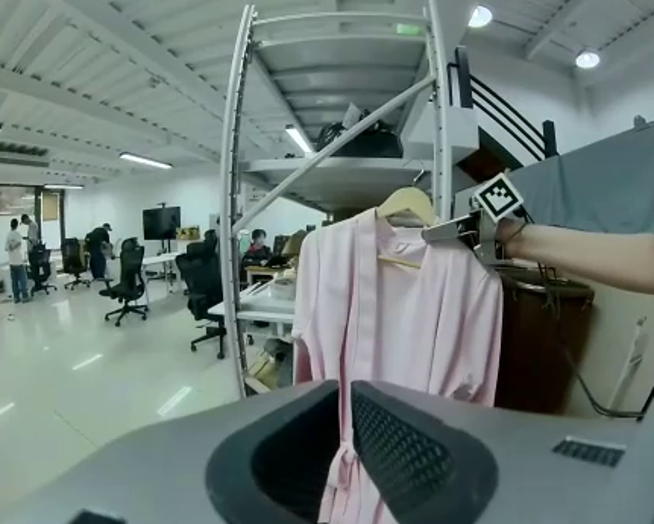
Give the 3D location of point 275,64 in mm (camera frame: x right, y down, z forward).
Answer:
(-228, -801, 751)

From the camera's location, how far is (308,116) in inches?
49.19

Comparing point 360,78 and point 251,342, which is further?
point 251,342

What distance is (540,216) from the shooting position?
1.319 m

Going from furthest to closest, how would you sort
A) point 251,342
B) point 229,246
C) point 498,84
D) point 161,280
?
point 161,280 > point 498,84 > point 251,342 > point 229,246

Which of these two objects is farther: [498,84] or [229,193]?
[498,84]

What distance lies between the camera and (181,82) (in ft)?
6.655

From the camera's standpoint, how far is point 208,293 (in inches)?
96.89

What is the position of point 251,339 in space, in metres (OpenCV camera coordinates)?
(-0.829, 0.835, 2.362)

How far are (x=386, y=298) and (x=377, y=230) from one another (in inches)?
5.71

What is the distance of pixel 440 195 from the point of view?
55.0 cm

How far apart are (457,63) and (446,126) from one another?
15.383ft

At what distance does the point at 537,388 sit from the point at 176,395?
2628 millimetres

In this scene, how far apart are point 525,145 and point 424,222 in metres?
4.695

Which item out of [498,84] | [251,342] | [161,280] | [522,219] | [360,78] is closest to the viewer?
[522,219]

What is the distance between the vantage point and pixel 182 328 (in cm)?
296.4

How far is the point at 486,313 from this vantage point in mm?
373

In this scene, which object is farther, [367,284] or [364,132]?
[364,132]

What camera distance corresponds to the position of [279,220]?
485.2cm

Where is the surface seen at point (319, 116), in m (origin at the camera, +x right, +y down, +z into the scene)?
(-0.060, -0.887, 1.250)

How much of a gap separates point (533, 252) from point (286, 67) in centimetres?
106.9

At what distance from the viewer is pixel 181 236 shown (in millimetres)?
4395

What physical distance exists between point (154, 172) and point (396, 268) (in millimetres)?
6802
